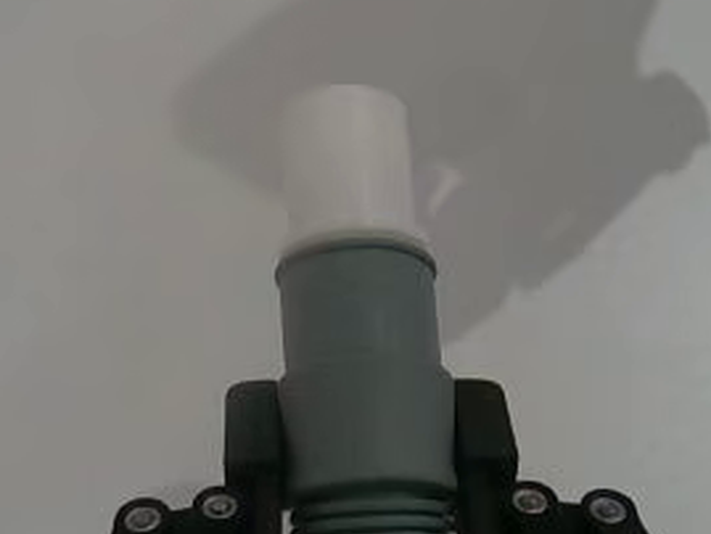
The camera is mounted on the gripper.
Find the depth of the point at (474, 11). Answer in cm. Roughly 31.6 centimeters.
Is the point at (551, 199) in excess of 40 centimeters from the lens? No.
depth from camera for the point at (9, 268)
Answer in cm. That's 26.1 centimeters.
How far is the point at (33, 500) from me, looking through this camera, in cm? Estimated at 22.9 centimeters.
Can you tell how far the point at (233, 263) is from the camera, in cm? Approximately 26.7 centimeters.
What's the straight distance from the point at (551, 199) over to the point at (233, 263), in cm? roughly 8.6 centimeters
